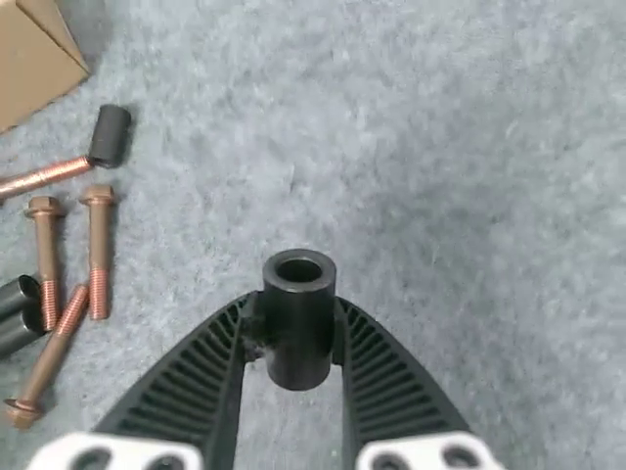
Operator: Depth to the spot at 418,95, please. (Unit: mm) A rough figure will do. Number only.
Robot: 255
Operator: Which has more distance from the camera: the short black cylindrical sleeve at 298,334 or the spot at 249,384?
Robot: spot at 249,384
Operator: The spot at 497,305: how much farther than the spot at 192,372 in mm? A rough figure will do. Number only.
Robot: 129
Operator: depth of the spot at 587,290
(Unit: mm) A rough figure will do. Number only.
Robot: 218
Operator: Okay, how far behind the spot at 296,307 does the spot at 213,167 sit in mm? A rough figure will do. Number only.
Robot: 154
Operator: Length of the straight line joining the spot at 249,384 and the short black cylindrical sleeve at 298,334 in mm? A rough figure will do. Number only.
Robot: 130
